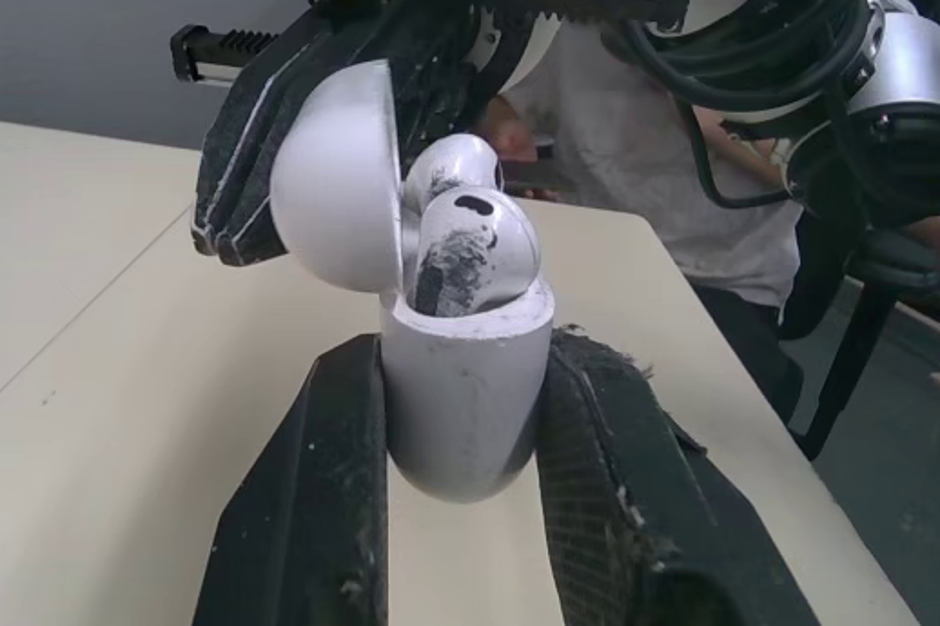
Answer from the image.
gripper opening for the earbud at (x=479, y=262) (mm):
13
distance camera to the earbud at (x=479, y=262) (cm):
7.7
